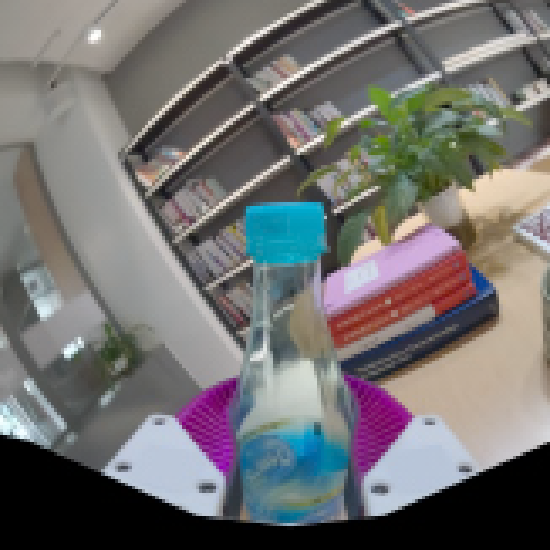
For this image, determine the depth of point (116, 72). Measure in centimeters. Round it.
194
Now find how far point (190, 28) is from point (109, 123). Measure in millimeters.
1043
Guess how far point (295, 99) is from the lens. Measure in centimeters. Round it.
175
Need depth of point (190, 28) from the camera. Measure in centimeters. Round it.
167
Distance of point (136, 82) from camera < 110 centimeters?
No.
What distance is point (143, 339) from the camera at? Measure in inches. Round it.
95
